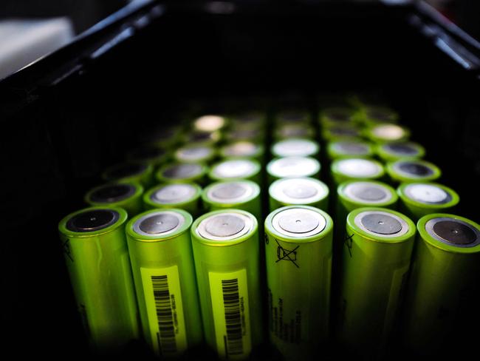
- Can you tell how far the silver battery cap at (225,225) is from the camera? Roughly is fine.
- Approximately 23 centimetres.
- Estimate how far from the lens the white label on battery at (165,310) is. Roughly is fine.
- Approximately 24 centimetres.
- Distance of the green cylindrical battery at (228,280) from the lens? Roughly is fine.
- Approximately 23 centimetres.
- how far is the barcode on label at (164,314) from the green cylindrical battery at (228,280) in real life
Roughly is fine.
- Approximately 3 centimetres.
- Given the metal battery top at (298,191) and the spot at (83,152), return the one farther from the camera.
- The spot at (83,152).
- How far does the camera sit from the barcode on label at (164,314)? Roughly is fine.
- Approximately 24 centimetres.
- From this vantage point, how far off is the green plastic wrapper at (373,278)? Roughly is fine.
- Approximately 23 centimetres.
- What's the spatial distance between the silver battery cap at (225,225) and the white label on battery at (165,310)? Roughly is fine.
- Approximately 4 centimetres.
